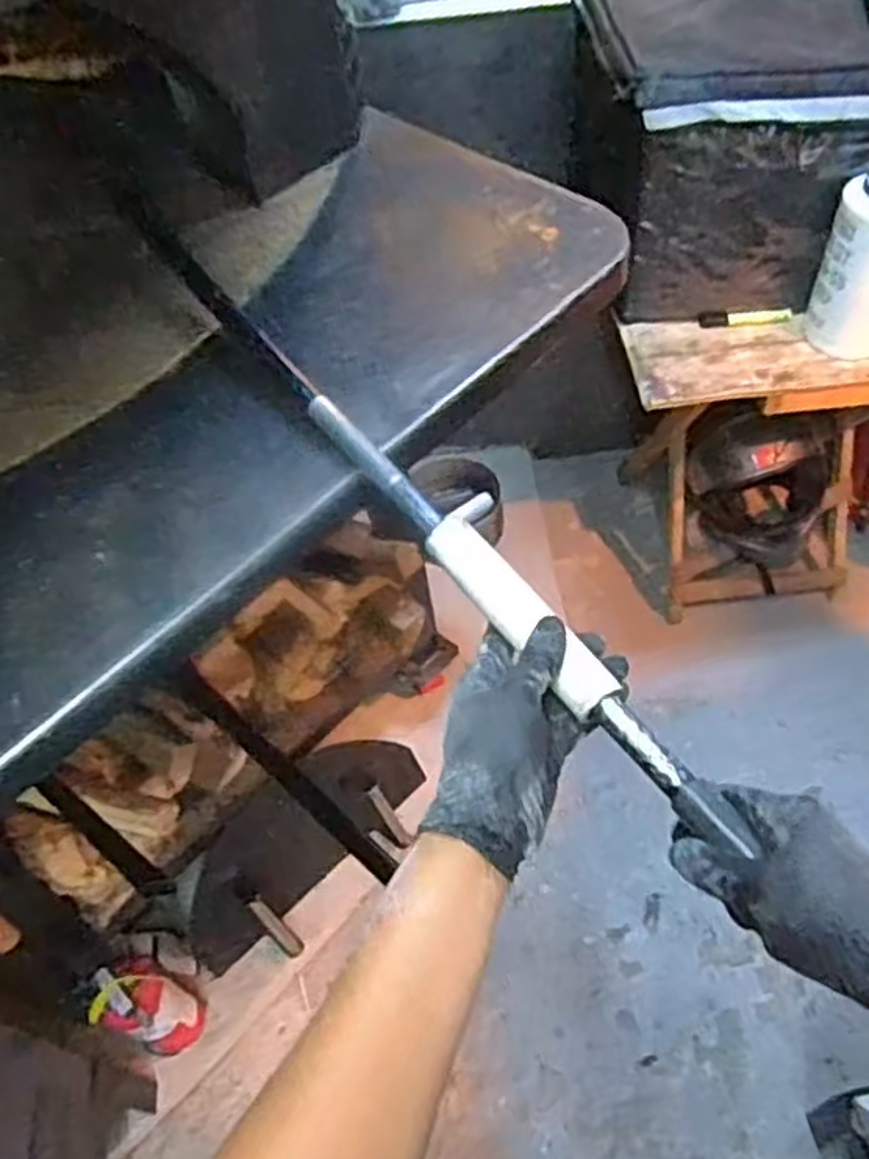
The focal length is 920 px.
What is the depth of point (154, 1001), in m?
1.33
